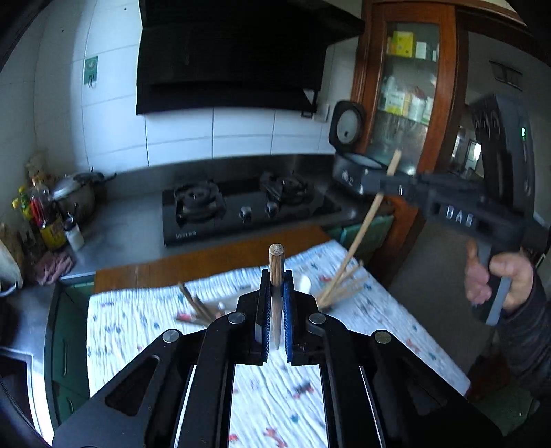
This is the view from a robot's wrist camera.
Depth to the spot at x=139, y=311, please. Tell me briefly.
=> Around 39.2 centimetres.
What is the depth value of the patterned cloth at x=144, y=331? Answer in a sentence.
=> It's about 35.6 centimetres away.
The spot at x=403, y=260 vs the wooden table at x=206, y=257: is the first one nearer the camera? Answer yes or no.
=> no
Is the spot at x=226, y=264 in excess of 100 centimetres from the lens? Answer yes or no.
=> no
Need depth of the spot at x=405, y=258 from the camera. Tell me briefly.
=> Approximately 127.7 centimetres.
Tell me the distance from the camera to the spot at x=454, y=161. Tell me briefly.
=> Maybe 90.6 centimetres.
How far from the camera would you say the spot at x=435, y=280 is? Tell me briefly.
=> Roughly 160.8 centimetres.
